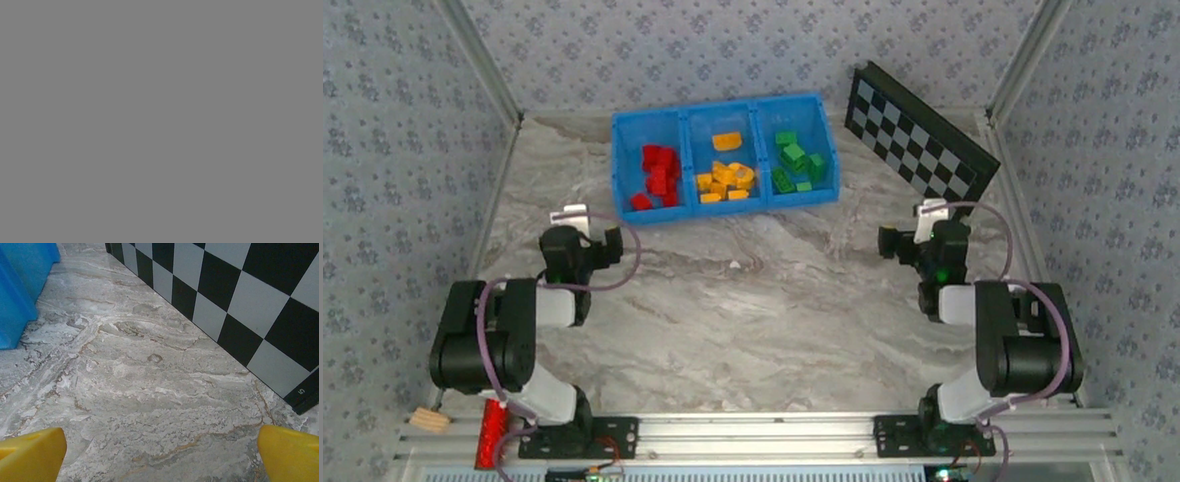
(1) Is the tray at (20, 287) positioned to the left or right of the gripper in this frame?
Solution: Left.
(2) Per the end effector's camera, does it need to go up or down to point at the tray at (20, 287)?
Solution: Up.
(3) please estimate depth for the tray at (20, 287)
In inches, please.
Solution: 7.5 inches.
